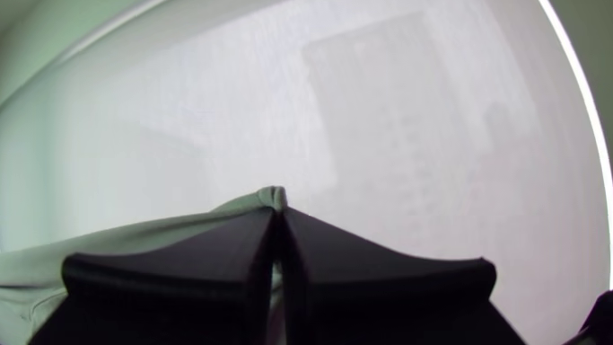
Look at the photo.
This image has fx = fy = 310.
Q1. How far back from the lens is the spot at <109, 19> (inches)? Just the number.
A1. 24

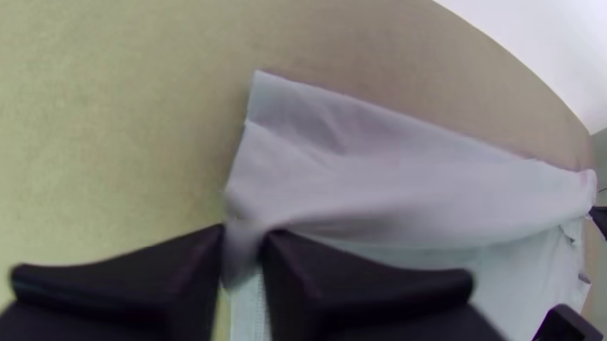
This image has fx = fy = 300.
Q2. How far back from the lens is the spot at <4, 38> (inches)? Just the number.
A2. 4

